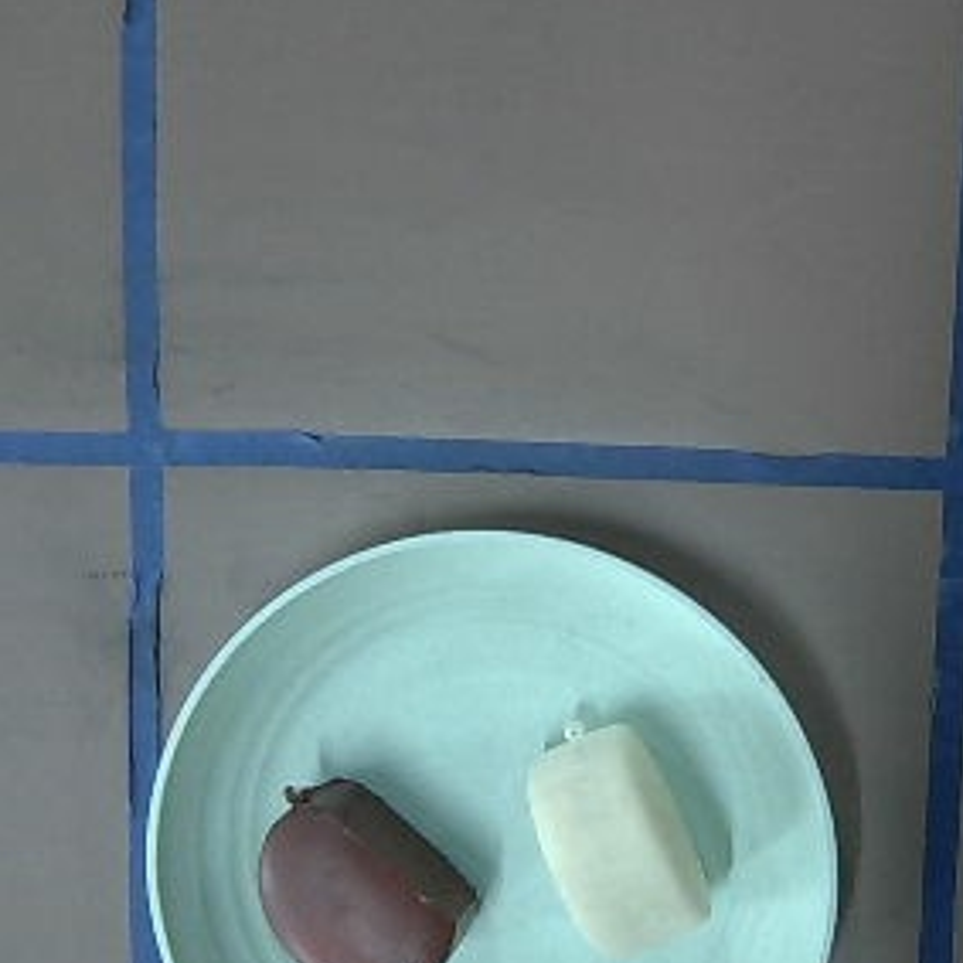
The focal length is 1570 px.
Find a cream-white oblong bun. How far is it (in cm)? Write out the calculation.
Position in the image: (610, 828)
Edges: (572, 733), (657, 945)
Size in pixels = √((657 - 572)² + (945 - 733)²) = 228 px
True size ≈ 6.4 cm
Distance = focal length · true size / size in pixels = 1570 · 6.4 / 228 = 44.1 cm
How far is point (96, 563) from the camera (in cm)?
47.7
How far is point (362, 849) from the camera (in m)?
0.443
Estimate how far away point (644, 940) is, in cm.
44.2
